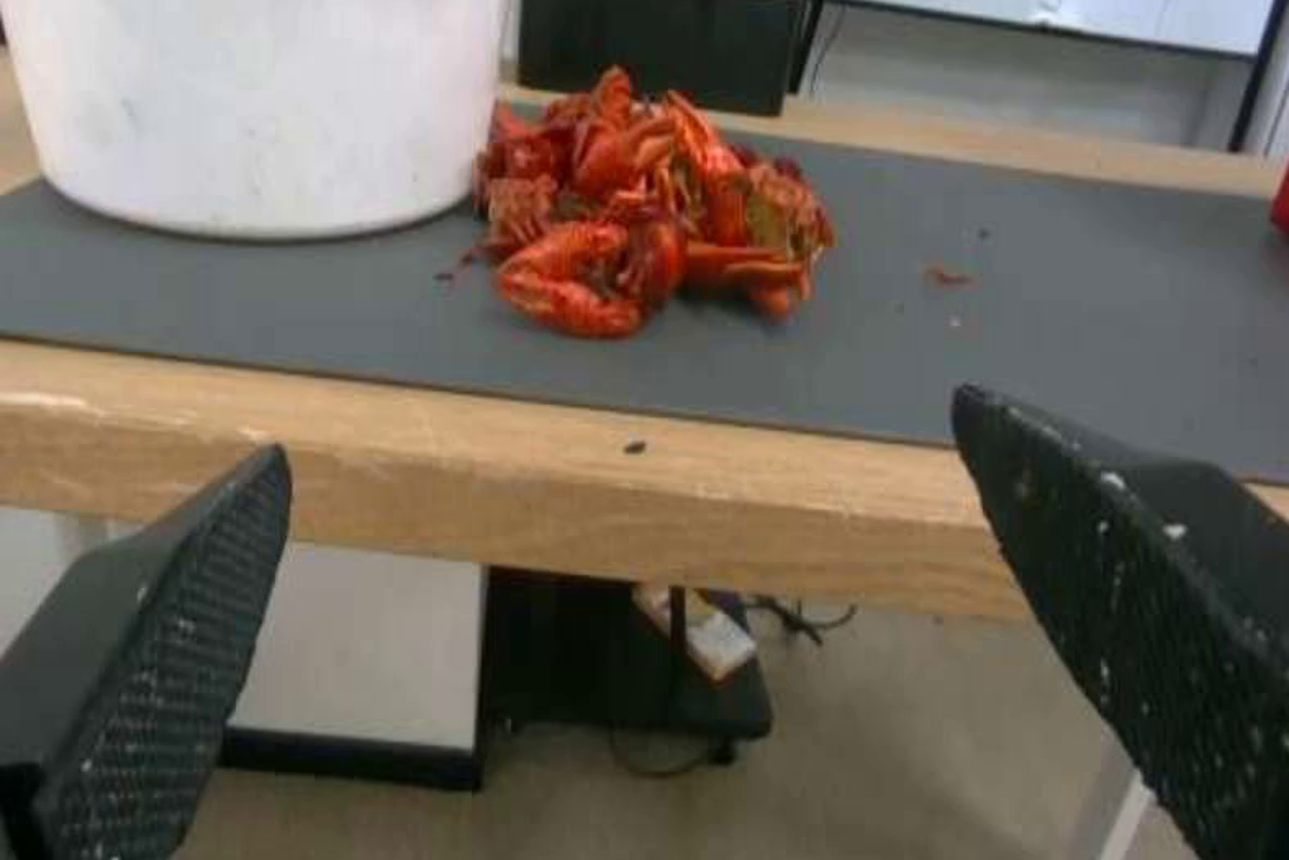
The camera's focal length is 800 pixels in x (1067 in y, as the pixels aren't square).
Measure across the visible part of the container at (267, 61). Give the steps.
Actual size ~ 17.9 cm
Edges: (5, 27), (496, 92)
Size in pixels = sqrt((496 - 5)**2 + (92 - 27)**2) = 495 px
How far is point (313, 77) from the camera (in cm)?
26.9
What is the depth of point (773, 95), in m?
0.677
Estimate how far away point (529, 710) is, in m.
1.169
